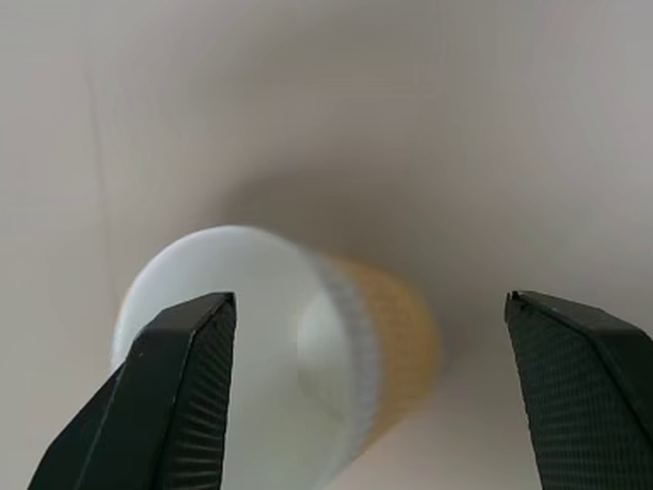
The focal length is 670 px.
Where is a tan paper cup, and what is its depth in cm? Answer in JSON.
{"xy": [374, 349], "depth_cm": 14.8}
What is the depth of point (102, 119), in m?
0.300
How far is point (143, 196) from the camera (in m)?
0.287
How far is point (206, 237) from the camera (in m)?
0.165
